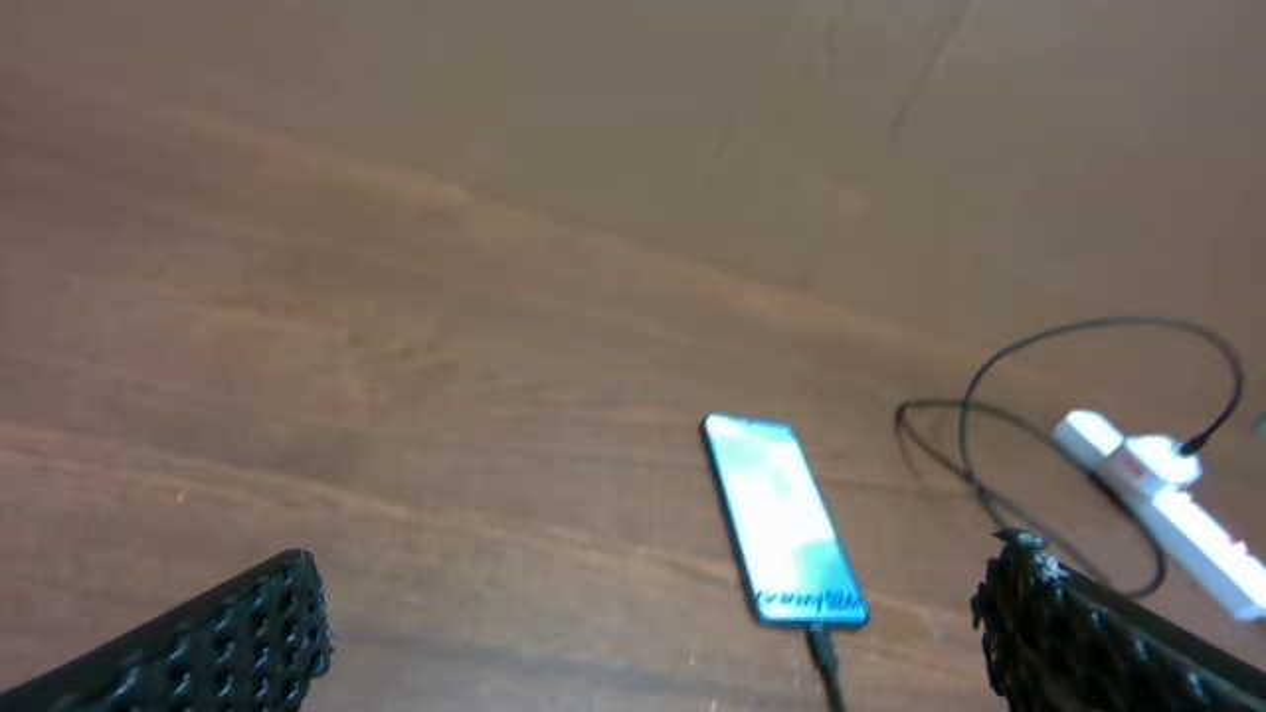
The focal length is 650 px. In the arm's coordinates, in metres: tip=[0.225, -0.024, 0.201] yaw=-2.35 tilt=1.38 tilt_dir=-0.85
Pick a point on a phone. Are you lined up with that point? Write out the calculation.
Phone: at (798, 572)
Spot straight below the gripper: below the image
Offset right in the image ≈ 0.179 m
Offset up in the image ≈ 0.169 m
Image right, in the arm's axes = (cos(yaw), sin(yaw)) = (cos(-2.35), sin(-2.35)) = (-0.703, -0.711)
Image up, in the arm's axes = (-sin(yaw), cos(yaw)) = (0.711, -0.703)
Move = offset right × image right + offset up × image up = 0.179 × (-0.703, -0.711) + 0.169 × (0.711, -0.703) = (-0.006, -0.246) m
New position = tip + move = (0.225, -0.024) + (-0.006, -0.246) = (0.219, -0.270) m
Distance to move = √((-0.006)² + (-0.246)²) = 0.246 m
Lined up (within 0.02 m)? 0.246 ≥ 0.02, so no
